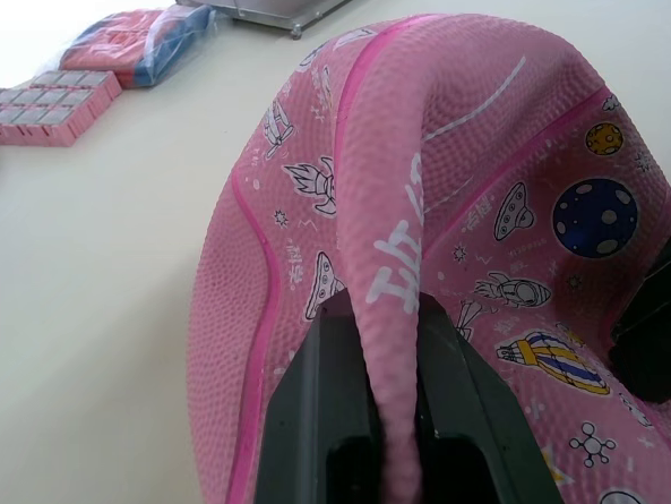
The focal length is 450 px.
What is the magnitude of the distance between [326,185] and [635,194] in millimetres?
94

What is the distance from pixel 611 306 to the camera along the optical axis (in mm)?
142

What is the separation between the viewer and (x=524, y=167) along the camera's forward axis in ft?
0.44

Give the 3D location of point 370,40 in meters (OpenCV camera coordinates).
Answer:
(0.007, -0.041, 0.086)

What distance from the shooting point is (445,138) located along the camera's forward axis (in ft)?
0.31

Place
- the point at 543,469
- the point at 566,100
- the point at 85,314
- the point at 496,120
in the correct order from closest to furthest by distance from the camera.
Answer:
the point at 543,469 < the point at 496,120 < the point at 566,100 < the point at 85,314

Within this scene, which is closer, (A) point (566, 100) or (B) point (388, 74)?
(B) point (388, 74)

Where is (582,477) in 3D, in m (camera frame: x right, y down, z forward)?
(0.049, 0.044, 0.088)

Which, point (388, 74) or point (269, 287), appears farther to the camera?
point (269, 287)

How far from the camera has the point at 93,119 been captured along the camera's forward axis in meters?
0.38

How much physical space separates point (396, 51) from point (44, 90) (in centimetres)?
43.5

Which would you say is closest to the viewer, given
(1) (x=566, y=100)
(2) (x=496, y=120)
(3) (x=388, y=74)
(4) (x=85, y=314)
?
(3) (x=388, y=74)

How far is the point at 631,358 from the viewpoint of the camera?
123 mm

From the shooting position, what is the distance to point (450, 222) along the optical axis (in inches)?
4.80

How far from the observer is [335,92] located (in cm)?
8.4

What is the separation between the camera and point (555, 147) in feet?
0.44

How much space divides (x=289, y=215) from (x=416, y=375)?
0.07 m

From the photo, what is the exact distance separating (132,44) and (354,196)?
18.35 inches

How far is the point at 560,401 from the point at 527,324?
0.03 meters

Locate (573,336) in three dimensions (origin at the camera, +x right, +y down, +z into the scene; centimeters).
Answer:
(7.1, 2.5, 13.5)

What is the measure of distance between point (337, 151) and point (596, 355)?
110mm

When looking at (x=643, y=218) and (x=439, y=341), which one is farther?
(x=643, y=218)

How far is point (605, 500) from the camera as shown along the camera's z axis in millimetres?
86
